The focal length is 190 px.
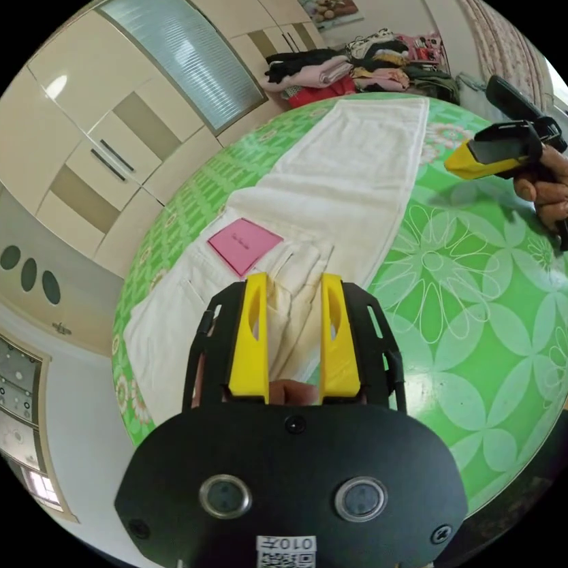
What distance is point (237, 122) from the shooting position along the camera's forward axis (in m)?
0.939

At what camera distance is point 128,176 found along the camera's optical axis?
717 mm

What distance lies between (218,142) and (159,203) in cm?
51.8

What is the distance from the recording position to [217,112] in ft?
2.730

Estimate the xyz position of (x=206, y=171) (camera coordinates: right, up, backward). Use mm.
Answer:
(-331, 475, -692)

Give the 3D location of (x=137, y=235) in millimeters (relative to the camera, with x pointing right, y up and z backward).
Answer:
(-841, 269, -893)

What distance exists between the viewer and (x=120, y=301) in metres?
0.523

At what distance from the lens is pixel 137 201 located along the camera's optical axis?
2.675ft

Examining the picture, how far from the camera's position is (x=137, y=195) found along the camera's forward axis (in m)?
0.799

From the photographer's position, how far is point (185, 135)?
805 mm

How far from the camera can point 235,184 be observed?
0.456 metres

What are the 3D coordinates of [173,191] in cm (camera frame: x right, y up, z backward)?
(-64.7, 53.5, -92.8)

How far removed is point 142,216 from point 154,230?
15.18 inches

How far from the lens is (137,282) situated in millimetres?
503

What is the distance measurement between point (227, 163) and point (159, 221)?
36.9 cm

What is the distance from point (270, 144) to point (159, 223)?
528mm
